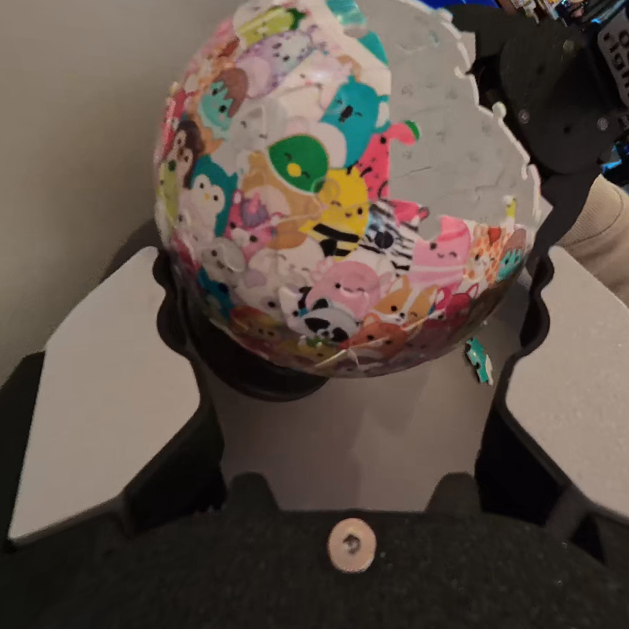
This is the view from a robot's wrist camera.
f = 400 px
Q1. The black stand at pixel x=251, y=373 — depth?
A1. 7.1 inches

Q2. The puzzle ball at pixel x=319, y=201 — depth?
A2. 3.4 inches

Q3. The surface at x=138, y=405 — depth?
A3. 3.0 inches

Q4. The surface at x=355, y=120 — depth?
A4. 3.2 inches

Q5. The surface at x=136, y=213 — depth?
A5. 6.9 inches

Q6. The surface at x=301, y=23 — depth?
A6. 3.4 inches

